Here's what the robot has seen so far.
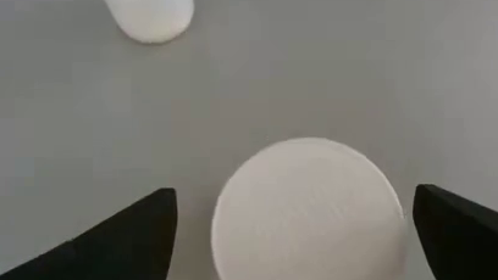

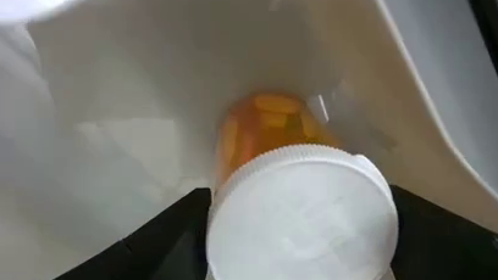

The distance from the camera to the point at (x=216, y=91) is 14.2 centimeters.
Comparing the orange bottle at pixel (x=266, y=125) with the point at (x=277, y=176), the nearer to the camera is the point at (x=277, y=176).
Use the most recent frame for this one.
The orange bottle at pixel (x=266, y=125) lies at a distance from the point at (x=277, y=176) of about 4.9 centimeters.
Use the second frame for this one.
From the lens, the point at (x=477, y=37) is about 14.8 centimeters away.
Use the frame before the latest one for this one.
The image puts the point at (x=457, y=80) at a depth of 16.4 centimeters.
